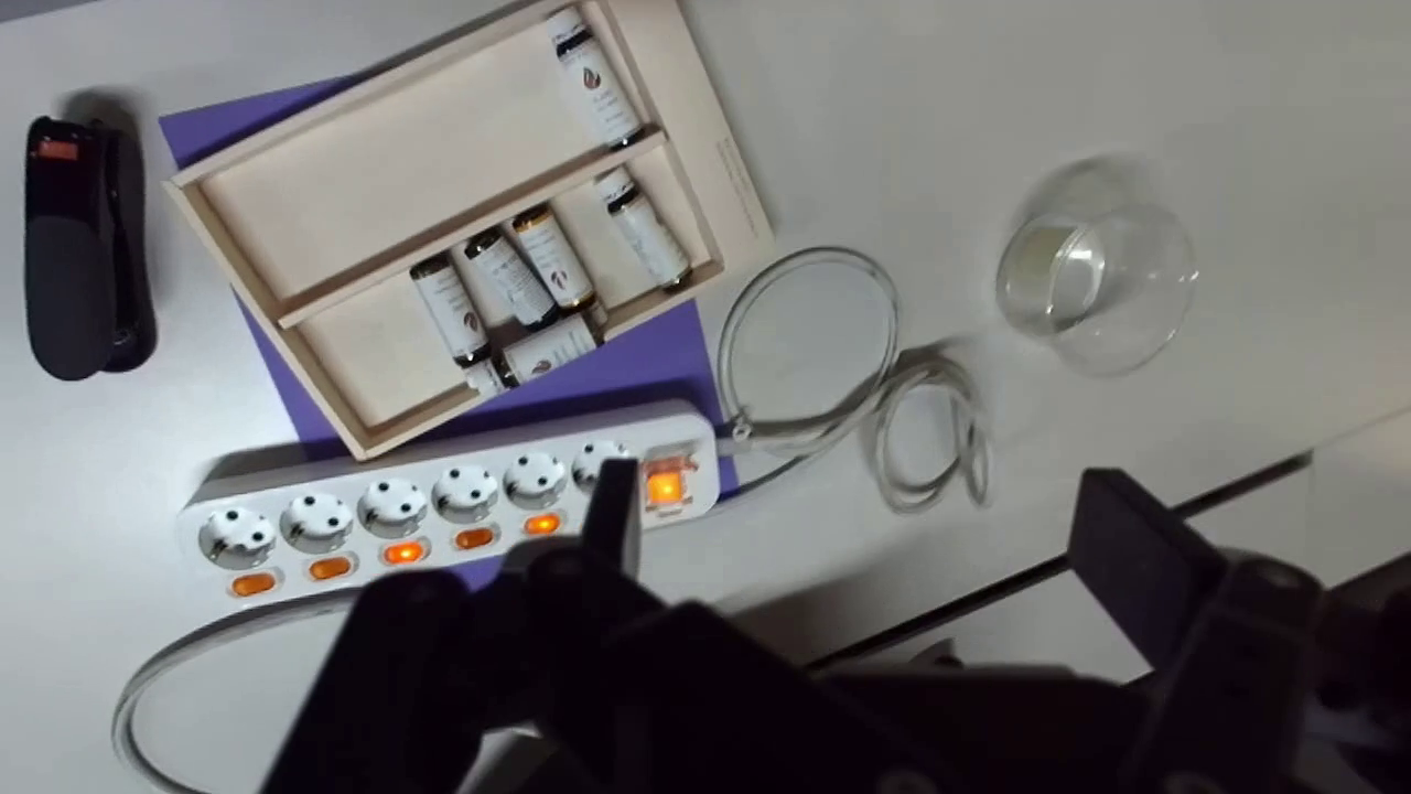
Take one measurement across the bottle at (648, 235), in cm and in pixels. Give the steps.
Real span ≈ 8.1 cm
Endpoints: (606, 173), (683, 286)
Span in pixels = √((683 - 606)² + (286 - 173)²) = 137 px
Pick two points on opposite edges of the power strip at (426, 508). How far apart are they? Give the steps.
Real span ≈ 31.2 cm
Endpoints: (183, 551), (716, 458)
Span in pixels = √((716 - 183)² + (551 - 458)²) = 541 px
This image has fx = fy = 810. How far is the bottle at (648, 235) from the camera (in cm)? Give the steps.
Distance = focal length × real span / span in pixels = 810 × 8.1 / 137 = 47.9 cm
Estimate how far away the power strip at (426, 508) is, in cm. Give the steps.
Distance = focal length × real span / span in pixels = 810 × 31.2 / 541 = 46.7 cm
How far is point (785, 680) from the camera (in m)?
0.09
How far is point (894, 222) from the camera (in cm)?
55.5
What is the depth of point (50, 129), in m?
0.38
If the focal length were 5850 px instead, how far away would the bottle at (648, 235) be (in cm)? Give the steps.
Distance = focal length × real span / span in pixels = 5850 × 8.1 / 137 = 345.9 cm
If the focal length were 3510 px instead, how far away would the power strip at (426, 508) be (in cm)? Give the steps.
Distance = focal length × real span / span in pixels = 3510 × 31.2 / 541 = 202.4 cm
